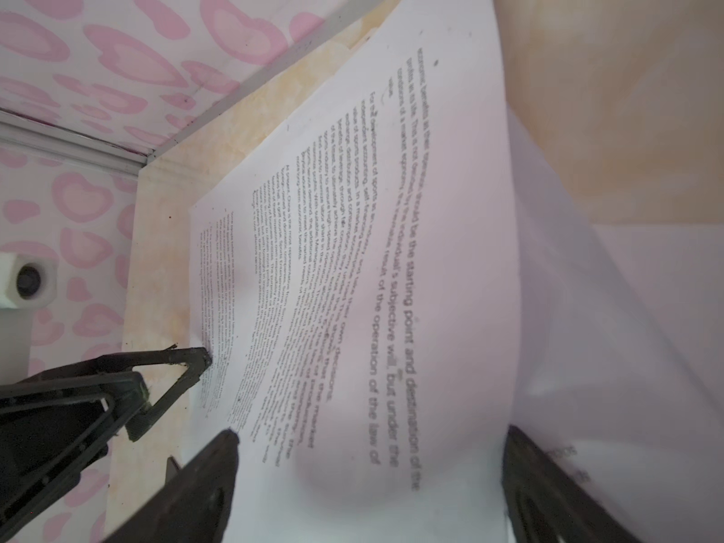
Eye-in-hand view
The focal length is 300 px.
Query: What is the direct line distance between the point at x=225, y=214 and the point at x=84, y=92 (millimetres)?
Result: 255 millimetres
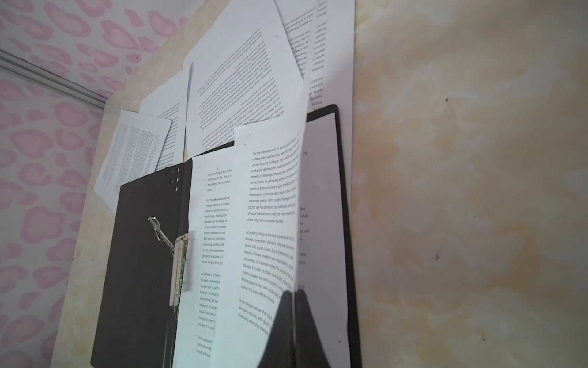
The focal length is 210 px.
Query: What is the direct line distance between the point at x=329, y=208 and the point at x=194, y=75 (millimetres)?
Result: 338 millimetres
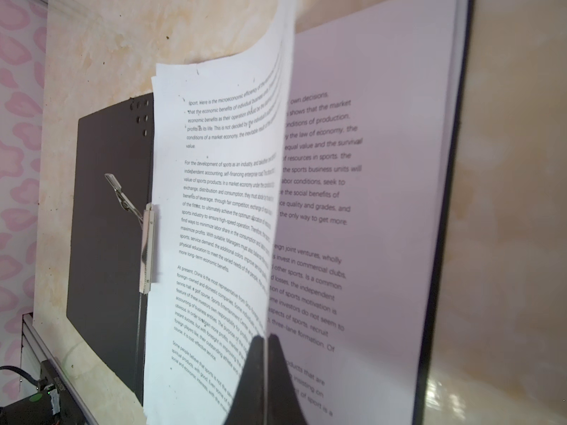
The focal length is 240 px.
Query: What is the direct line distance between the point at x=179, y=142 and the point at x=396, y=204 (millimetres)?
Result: 178 millimetres
